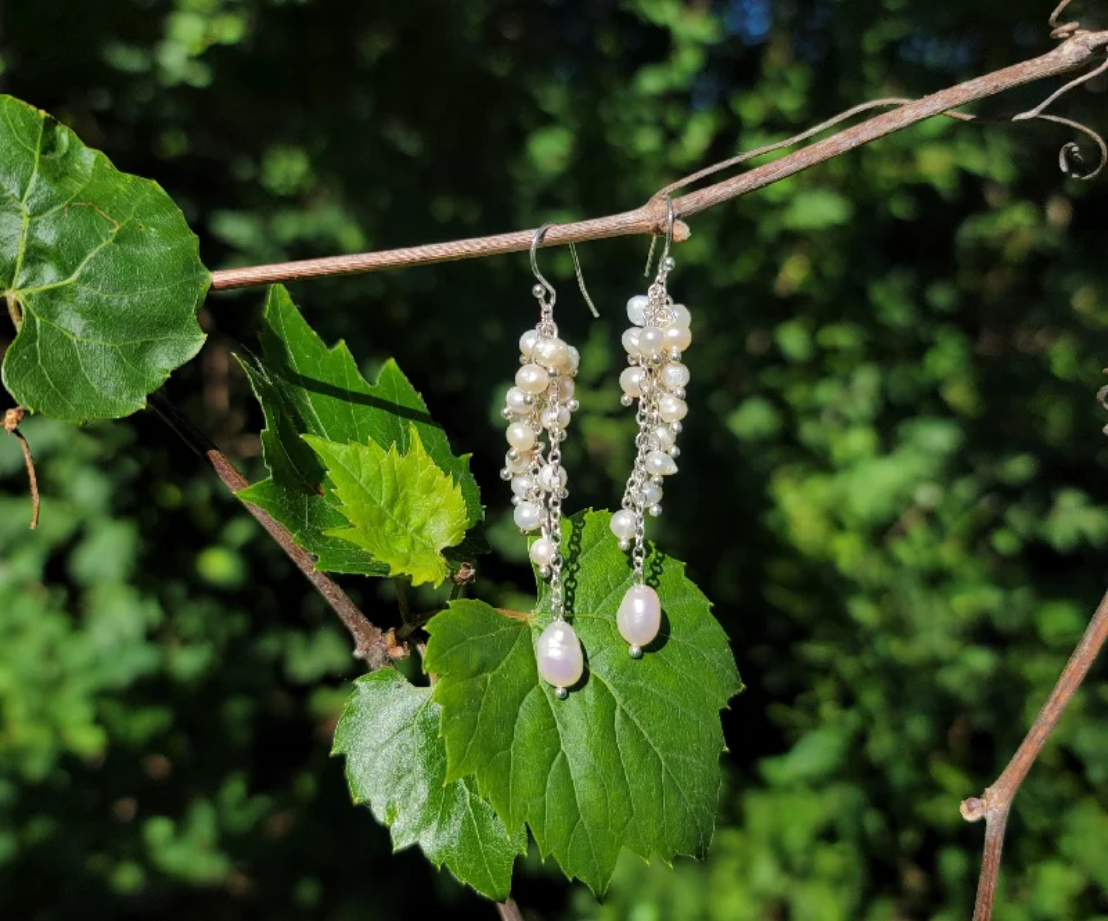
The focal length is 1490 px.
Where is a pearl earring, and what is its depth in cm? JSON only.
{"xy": [542, 466], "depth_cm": 25.2}
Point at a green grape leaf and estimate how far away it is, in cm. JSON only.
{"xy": [601, 723], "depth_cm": 23.7}
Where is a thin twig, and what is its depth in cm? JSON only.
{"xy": [330, 592], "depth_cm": 24.1}
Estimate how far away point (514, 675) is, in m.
0.24
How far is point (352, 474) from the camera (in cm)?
23.7
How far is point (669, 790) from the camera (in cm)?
23.6
